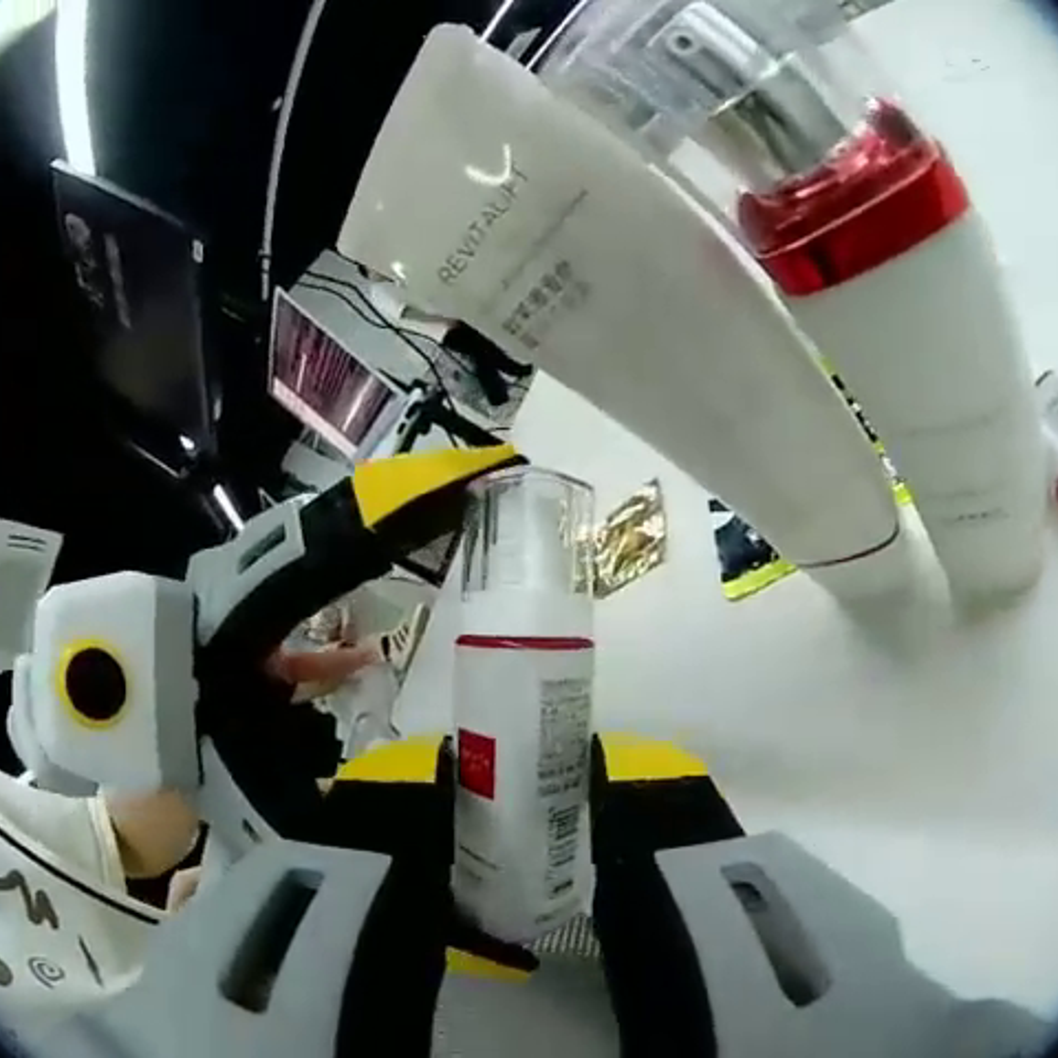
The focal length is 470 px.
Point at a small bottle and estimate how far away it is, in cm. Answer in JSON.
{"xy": [523, 666], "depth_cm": 9.7}
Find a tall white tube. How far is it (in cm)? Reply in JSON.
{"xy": [523, 225], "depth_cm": 6.8}
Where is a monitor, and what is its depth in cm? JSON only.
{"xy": [162, 303], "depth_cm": 41.7}
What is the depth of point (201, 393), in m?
0.610
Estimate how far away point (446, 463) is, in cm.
12.5
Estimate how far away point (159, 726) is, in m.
0.106
